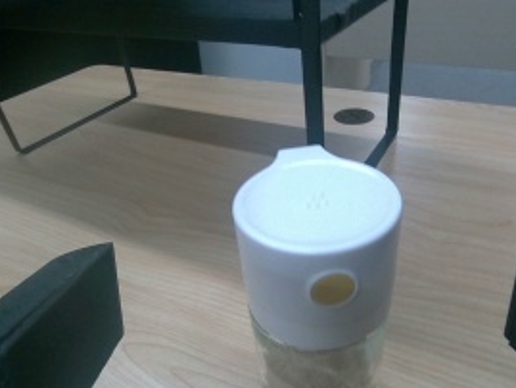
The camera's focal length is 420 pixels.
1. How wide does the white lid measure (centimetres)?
5.8cm
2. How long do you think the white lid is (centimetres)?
9.0cm
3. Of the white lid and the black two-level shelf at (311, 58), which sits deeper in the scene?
the black two-level shelf
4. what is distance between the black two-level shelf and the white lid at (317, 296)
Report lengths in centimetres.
18.0cm
